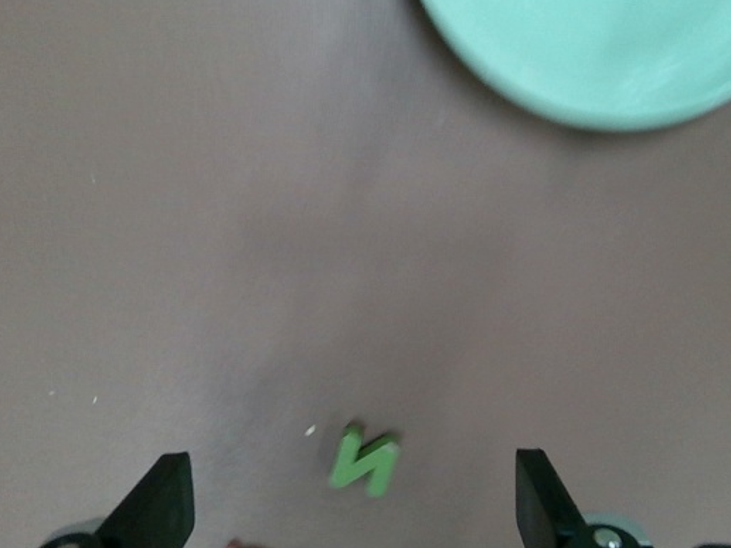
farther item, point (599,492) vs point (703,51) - Point (599,492).
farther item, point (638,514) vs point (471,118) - Point (638,514).
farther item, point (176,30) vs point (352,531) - Point (352,531).
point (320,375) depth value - 28.2 cm.
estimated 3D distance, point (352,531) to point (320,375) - 9.3 cm.
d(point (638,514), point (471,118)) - 23.7 cm.
